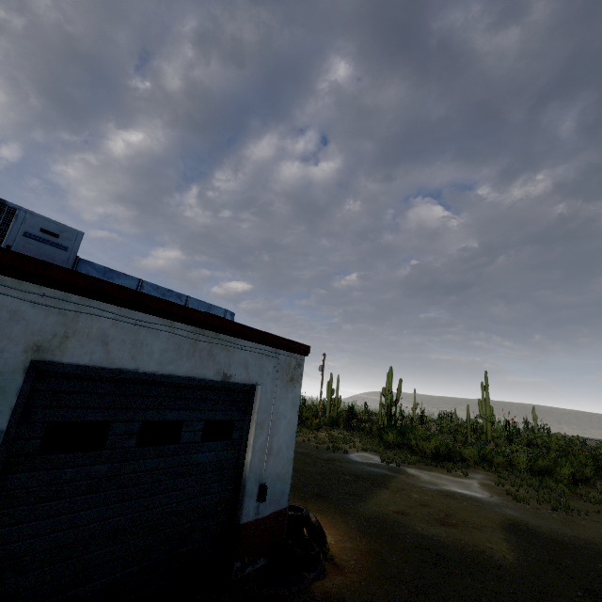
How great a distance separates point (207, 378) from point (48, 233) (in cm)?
306

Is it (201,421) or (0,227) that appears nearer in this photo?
(0,227)

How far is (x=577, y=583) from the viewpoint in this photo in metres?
6.95

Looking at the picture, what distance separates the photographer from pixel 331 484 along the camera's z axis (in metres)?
12.4

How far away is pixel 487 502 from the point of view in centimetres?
1290

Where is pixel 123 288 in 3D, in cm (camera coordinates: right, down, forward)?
(-233, -17, 396)

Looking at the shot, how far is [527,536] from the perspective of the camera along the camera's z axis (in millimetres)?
9422

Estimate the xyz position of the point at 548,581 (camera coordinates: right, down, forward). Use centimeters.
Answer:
(565, 639, 686)

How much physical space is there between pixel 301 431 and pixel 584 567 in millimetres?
22544

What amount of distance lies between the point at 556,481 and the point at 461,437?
2268 cm

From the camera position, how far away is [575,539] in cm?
969

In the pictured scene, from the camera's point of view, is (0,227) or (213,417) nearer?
(0,227)

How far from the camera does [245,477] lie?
18.1ft

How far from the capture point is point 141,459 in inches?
166

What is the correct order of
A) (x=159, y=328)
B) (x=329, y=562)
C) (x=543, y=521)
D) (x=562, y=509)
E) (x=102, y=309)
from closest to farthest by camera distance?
(x=102, y=309), (x=159, y=328), (x=329, y=562), (x=543, y=521), (x=562, y=509)

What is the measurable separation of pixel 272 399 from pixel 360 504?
709 centimetres

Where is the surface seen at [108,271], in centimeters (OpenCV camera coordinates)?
(-322, -50, 503)

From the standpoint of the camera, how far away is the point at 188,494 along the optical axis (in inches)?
187

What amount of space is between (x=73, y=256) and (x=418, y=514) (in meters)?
12.3

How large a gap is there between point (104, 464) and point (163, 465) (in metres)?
0.84

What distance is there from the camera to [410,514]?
10.3 m

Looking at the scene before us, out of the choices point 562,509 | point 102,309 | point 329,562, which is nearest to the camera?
point 102,309

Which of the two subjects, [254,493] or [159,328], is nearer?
[159,328]
